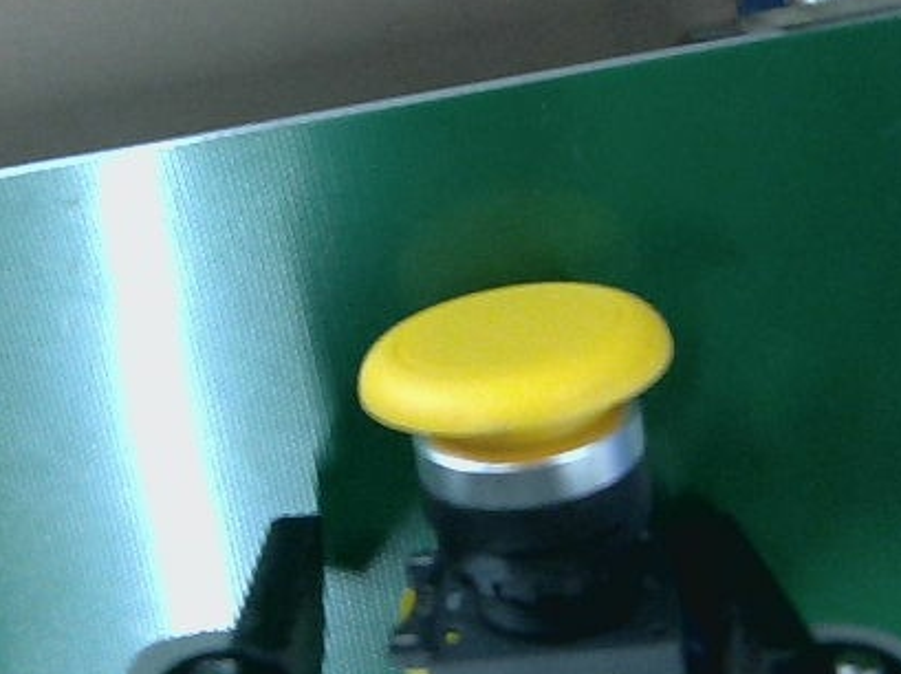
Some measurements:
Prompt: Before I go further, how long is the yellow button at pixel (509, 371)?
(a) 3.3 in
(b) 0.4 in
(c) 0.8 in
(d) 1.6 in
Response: d

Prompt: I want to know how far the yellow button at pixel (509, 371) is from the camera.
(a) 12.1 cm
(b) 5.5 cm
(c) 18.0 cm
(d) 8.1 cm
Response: a

